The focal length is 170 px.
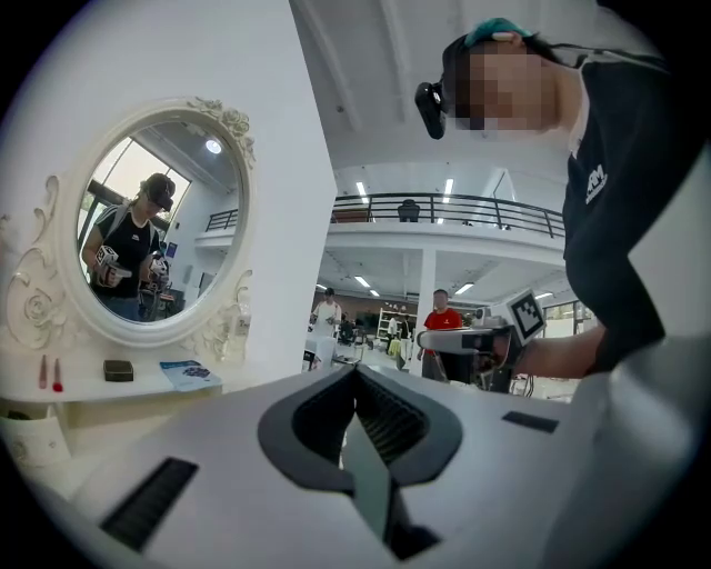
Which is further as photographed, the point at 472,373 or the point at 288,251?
the point at 288,251

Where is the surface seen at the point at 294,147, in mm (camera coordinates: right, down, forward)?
(-307, -704, 704)

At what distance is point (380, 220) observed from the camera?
3.567 m

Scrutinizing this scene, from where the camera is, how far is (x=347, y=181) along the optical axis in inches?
192.84

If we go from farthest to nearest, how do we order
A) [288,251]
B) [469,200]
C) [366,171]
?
[366,171] > [469,200] > [288,251]

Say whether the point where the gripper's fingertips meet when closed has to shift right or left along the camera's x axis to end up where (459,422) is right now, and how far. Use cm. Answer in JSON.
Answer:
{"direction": "right", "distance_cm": 2.7}

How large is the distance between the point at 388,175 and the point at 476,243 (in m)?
3.257

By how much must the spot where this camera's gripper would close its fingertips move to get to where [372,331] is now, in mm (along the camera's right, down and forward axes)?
(650, 1698, 5844)

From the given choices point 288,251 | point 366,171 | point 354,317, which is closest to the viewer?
point 288,251

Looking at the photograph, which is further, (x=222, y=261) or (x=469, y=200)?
(x=469, y=200)

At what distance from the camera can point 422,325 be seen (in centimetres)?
248.6

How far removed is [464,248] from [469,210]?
4.187 feet

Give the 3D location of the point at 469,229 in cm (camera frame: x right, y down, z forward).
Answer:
(211.0, -99.5, 267.8)

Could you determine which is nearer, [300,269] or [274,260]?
[274,260]

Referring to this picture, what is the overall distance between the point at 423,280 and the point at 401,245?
771mm

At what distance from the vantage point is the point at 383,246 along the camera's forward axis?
3027 millimetres

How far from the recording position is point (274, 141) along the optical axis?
574 millimetres

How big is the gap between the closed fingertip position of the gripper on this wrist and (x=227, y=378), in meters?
0.467

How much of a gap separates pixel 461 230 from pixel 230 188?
3329mm

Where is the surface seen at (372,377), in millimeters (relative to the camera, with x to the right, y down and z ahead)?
(10, 53, 88)

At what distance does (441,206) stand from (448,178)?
1667 mm

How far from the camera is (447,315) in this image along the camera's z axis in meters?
1.967

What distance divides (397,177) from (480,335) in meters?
5.420

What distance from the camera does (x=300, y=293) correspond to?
95.6 centimetres

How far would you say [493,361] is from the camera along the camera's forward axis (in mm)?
177

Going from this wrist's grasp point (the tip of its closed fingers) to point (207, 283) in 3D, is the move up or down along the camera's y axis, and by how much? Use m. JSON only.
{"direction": "up", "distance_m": 0.052}

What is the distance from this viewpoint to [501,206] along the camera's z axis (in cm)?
281.7
